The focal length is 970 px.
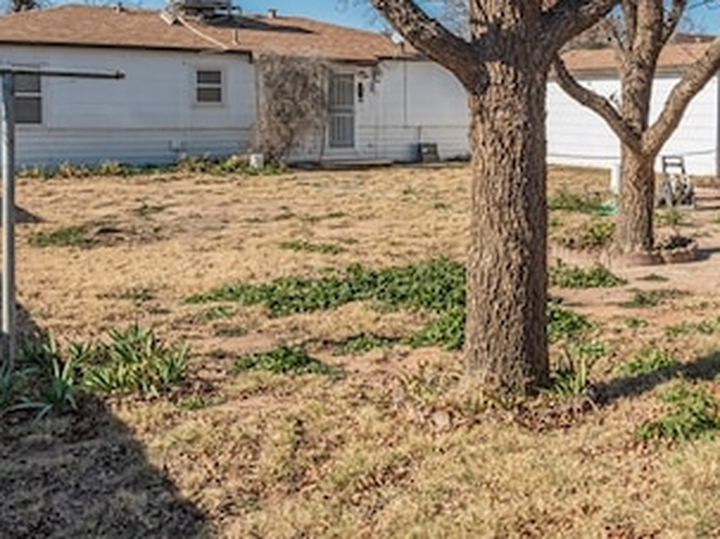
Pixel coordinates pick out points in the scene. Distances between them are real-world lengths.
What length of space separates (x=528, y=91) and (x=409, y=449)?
1807 mm

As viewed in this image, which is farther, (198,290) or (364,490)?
(198,290)

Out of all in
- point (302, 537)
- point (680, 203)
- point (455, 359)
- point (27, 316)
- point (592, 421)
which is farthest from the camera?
point (680, 203)

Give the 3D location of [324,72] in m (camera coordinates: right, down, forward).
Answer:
(-0.82, -4.69, 23.03)

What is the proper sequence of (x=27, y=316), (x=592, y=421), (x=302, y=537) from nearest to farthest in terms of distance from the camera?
(x=302, y=537)
(x=592, y=421)
(x=27, y=316)

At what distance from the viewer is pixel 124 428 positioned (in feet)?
16.4

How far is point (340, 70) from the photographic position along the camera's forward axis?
2364cm

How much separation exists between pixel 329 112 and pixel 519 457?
20199 mm

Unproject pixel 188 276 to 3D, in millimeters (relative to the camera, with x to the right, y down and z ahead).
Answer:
(-1567, 49, 9435)

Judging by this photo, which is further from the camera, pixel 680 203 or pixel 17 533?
pixel 680 203

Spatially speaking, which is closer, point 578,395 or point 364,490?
point 364,490

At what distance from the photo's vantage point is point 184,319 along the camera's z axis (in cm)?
756

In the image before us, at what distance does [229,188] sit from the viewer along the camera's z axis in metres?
18.4

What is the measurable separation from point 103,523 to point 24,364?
90.7 inches

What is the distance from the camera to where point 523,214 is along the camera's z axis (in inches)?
189

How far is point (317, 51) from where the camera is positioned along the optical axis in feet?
77.8

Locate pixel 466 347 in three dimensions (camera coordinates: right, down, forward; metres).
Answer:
(0.57, 0.41, 5.11)

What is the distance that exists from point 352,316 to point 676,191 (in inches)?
365

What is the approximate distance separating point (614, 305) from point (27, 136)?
16.9 m

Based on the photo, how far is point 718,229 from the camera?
12.1 meters

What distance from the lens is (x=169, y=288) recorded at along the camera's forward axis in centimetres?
887

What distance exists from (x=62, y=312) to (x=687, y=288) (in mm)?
5097

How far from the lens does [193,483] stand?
4243mm
